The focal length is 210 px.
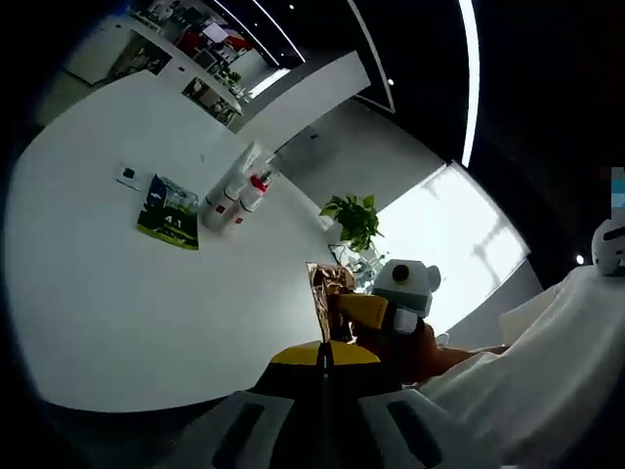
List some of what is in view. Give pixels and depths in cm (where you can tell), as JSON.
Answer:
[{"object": "white table", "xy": [107, 293]}, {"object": "potted green plant", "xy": [354, 217], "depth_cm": 116.1}, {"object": "small white tag", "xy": [127, 175]}, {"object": "green-and-black sachet", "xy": [168, 211], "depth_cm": 27.2}, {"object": "crinkled gold foil packet", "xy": [325, 288]}]

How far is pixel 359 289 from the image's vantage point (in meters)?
1.080

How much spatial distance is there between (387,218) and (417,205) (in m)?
0.448

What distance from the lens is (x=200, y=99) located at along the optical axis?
280.8cm

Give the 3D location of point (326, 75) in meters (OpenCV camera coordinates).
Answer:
(0.057, -2.204, 1.989)

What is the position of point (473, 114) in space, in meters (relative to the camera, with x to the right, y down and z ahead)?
(1.418, -1.238, 1.242)

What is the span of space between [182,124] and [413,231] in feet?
8.300

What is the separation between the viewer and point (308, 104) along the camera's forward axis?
7.468ft

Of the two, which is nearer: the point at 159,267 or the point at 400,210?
the point at 159,267

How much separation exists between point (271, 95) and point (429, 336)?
9.550 ft

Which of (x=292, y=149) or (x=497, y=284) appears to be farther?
(x=292, y=149)

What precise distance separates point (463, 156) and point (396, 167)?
98.1 centimetres

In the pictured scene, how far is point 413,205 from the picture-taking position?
2.475m

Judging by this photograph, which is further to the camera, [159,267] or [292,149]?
[292,149]

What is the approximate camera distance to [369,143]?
111.68 inches

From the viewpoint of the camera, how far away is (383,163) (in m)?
2.700

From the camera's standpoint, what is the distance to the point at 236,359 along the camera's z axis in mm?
236

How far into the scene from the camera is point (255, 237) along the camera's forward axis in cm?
50.3
